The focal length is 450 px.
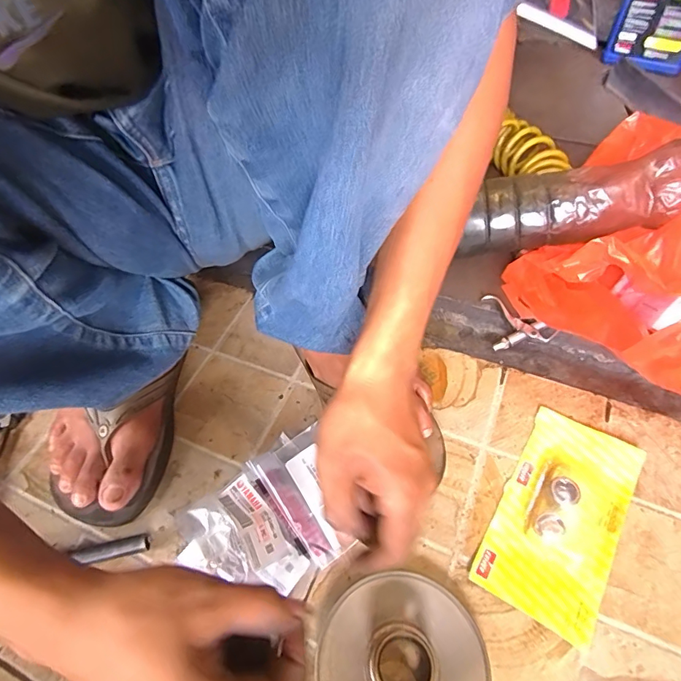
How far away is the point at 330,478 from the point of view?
0.287 m

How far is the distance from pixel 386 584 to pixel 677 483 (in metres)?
0.270

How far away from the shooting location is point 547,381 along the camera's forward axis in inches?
17.91

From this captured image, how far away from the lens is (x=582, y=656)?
0.318 meters

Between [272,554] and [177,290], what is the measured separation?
24.9 cm

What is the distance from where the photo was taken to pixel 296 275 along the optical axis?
0.240 meters

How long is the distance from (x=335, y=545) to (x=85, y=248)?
279 millimetres

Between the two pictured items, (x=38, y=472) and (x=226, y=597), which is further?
(x=38, y=472)

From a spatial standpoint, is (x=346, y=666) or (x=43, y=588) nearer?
(x=43, y=588)

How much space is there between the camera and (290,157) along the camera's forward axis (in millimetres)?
196

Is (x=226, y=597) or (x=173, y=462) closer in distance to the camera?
(x=226, y=597)

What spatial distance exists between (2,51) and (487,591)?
425mm

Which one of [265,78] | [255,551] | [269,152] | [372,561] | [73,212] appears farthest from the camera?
[255,551]

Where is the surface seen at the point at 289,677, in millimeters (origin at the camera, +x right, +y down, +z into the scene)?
(-26, 174, 230)

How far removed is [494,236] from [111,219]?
370 millimetres

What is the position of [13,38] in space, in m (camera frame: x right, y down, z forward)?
(-0.120, -0.110, 0.163)

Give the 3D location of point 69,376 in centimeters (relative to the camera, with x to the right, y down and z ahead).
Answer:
(-16.7, 2.2, 27.6)

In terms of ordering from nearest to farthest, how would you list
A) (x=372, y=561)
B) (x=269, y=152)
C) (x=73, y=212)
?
1. (x=269, y=152)
2. (x=73, y=212)
3. (x=372, y=561)

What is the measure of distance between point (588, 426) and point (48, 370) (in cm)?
44.0

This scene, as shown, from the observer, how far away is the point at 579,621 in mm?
324

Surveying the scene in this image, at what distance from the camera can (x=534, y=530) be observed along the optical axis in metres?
0.369

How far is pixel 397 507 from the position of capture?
0.912 ft

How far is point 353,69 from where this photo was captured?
0.136m
